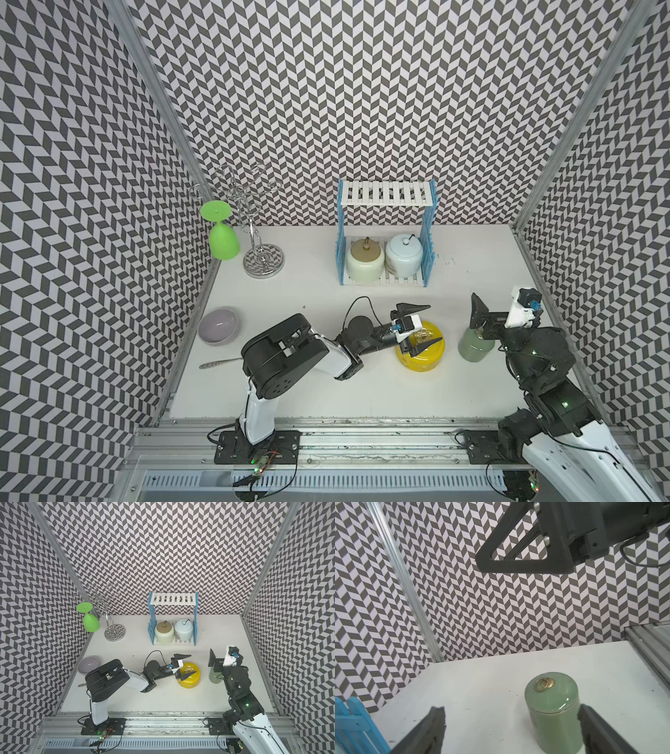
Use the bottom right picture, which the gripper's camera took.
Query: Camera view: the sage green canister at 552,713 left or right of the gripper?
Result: right
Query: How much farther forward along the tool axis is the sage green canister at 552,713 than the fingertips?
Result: About 0.082 metres.
